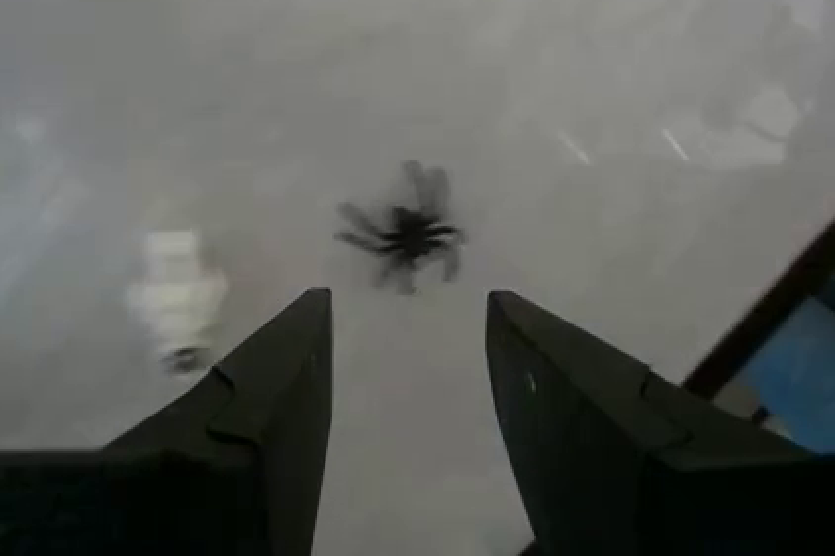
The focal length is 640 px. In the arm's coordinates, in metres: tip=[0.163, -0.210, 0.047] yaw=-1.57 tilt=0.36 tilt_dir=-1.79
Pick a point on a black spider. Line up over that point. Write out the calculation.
Black spider: at (420, 240)
Spot straight below the gripper: (324, 205)
Error right in the picture ≈ 0.025 m
Error up in the picture ≈ -0.014 m
Picture right, in the arm's axes = (cos(yaw), sin(yaw)) = (cos(-1.57), sin(-1.57)) = (0.001, -1.000)
Picture up, in the arm's axes = (-sin(yaw), cos(yaw)) = (1.000, 0.001)
Move = error right · picture right + error up · picture up = 0.025 · (0.001, -1.000) + (-0.014) · (1.000, 0.001) = (-0.014, -0.025) m
New position = tip + move = (0.163, -0.210) + (-0.014, -0.025) = (0.149, -0.235) m
Length of the move = √((-0.014)² + (-0.025)²) = 0.029 m
Lined up to begin with (within 0.02 m)? 0.029 ≥ 0.02, so no
